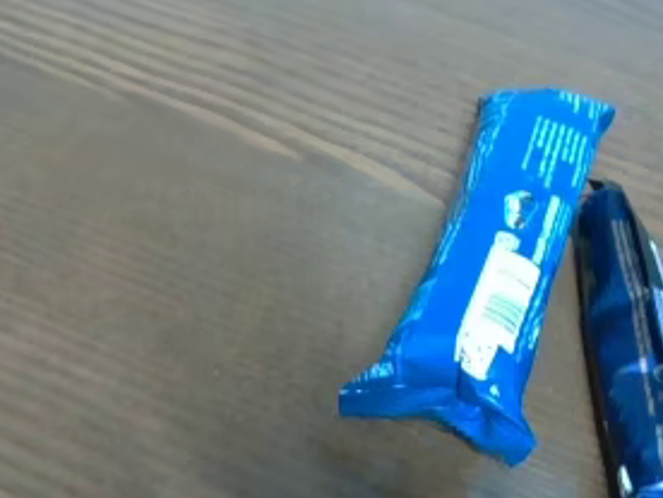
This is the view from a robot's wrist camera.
**Question:** How much farther than point x=512, y=434 is point x=236, y=234 from the camera?
**Answer:** Depth difference is 2.7 in.

**Question:** From where this photo was taken, how far away is point x=498, y=287?
**Answer:** Somewhere near 9.1 in.

**Question:** What's the z-distance of point x=227, y=304 from the camera?
**Answer:** Point x=227, y=304 sits about 10.4 in away.

